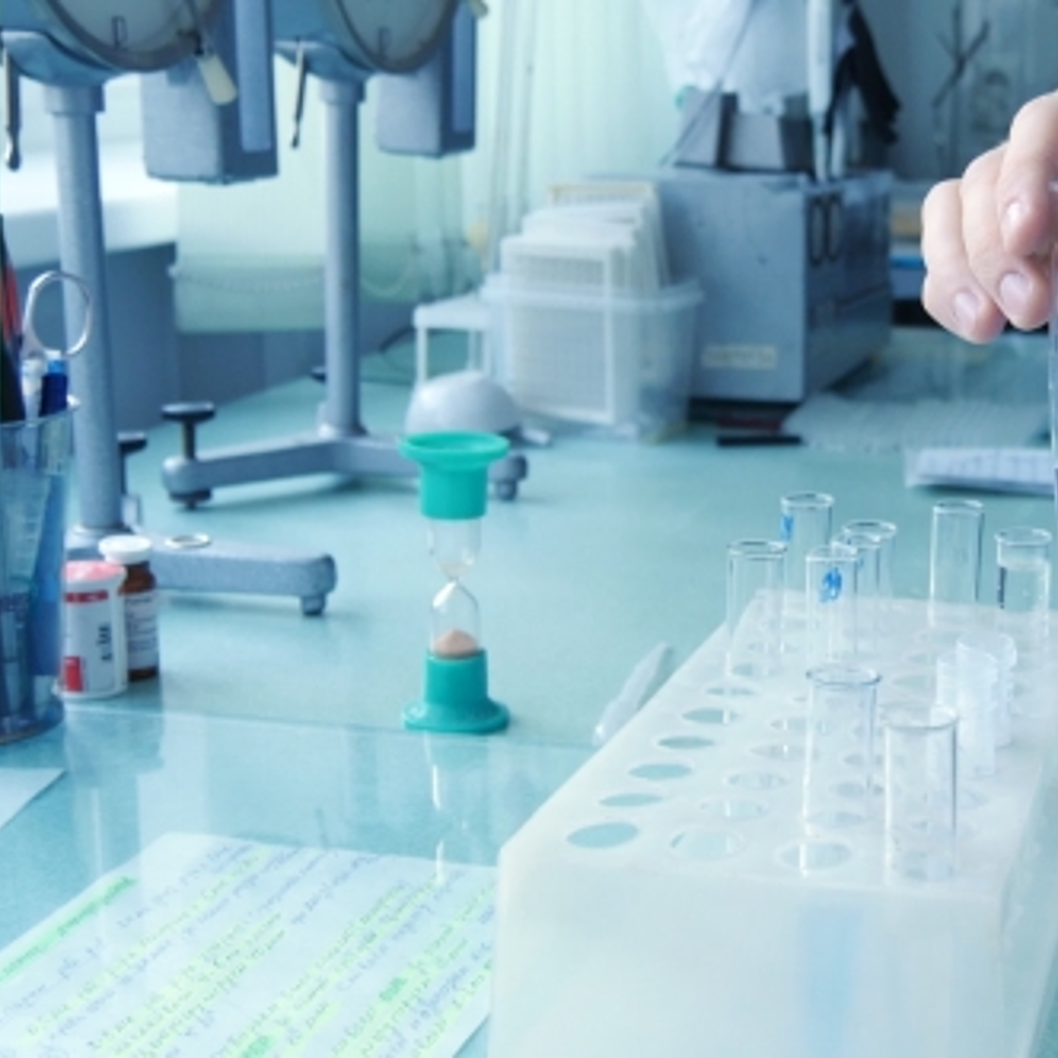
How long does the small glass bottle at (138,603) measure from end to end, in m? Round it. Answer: 0.05 m.
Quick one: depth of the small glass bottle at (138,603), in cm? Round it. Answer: 103 cm.
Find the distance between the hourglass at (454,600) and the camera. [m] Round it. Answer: 1.00 m.
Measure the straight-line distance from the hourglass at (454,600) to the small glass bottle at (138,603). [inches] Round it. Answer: 5 in.
